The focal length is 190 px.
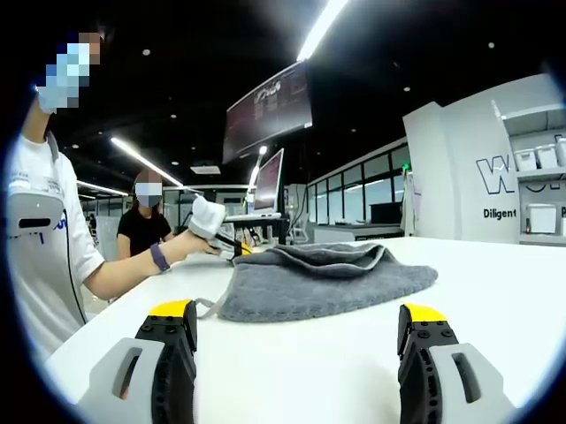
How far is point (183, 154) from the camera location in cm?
385.4

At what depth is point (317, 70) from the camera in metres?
1.69

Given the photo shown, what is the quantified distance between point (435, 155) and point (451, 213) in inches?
33.00

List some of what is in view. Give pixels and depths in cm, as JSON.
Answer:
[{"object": "towel", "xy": [327, 278], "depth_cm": 28.5}]

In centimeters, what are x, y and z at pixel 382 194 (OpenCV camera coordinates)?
(204.4, -61.5, 397.6)

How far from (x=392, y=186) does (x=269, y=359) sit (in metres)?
4.25

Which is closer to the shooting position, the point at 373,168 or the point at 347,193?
the point at 373,168

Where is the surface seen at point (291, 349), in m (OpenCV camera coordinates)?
(-0.003, 0.110, 0.133)

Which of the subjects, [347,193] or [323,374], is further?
[347,193]

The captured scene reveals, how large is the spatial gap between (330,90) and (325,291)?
2698mm

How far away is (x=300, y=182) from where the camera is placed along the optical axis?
548.8 centimetres

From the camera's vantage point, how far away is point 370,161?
4.26 meters

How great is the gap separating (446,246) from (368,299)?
60.4cm

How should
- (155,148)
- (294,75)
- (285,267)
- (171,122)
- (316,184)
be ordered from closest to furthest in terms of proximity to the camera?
(285,267)
(294,75)
(171,122)
(155,148)
(316,184)

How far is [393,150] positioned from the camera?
3514 mm

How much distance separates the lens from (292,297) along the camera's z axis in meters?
0.22

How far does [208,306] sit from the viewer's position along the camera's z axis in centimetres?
20.1

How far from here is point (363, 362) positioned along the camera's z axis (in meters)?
0.11
